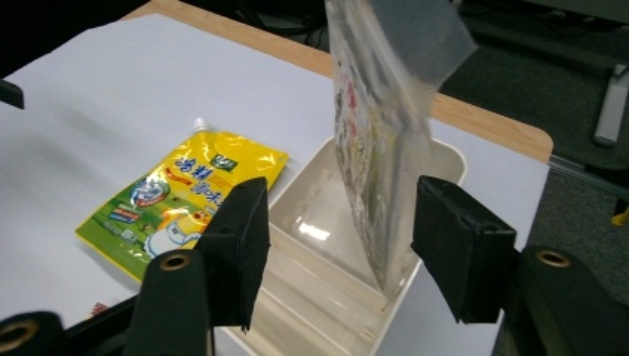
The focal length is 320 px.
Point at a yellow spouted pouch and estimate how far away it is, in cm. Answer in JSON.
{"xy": [152, 220], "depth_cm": 34.0}
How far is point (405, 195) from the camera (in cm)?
16.8
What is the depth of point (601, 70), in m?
1.46
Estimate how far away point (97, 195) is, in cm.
39.1
